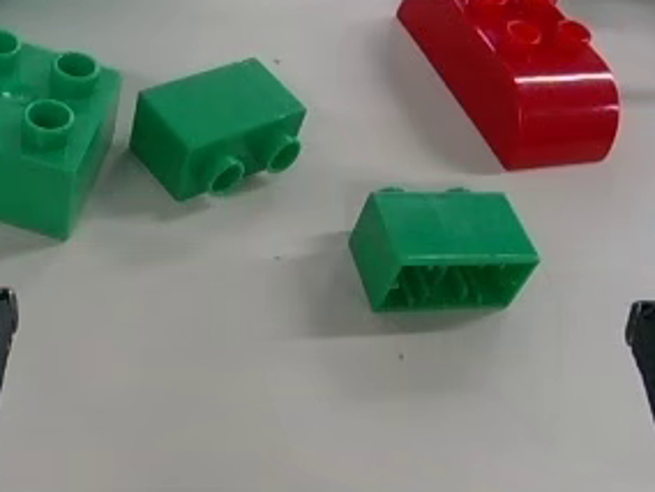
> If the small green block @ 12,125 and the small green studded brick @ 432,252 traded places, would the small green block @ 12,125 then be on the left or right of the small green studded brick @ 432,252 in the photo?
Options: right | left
right
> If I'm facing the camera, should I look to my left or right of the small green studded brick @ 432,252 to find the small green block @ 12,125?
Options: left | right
right
